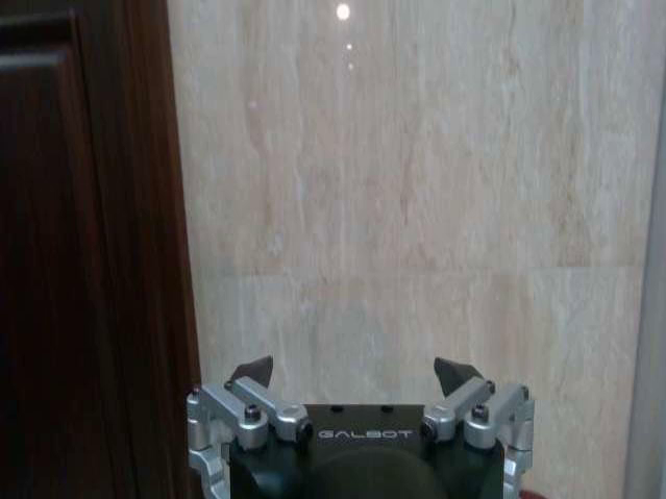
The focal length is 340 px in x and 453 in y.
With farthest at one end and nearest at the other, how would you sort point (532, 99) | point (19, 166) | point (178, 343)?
point (19, 166) > point (178, 343) > point (532, 99)

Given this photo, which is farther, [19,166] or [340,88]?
[19,166]

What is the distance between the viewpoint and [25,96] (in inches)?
19.22

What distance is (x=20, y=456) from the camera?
58.1 cm

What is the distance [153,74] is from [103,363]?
37.8cm

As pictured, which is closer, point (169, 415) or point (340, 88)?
point (340, 88)

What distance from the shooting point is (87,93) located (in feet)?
1.572

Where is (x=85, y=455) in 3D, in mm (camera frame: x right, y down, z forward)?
(-417, 262, 569)

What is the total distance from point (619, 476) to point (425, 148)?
370 millimetres

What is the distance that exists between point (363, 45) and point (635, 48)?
27.0cm

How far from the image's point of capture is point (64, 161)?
0.497m

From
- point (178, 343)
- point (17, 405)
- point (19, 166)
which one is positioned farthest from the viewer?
point (17, 405)

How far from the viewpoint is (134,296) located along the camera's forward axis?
1.693ft

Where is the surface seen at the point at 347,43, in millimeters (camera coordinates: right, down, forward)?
(16, -160, 350)

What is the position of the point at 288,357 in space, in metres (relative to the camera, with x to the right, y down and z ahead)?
(-0.052, 0.096, 0.399)

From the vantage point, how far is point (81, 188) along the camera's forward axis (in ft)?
1.640

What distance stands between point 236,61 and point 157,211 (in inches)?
5.82

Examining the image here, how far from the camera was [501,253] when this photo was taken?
1.206 feet

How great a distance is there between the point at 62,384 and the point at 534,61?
0.748m

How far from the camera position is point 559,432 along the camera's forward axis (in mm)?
388

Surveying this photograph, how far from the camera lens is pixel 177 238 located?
37.0 centimetres

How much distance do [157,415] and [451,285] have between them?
14.32 inches

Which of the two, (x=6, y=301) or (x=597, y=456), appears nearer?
(x=597, y=456)
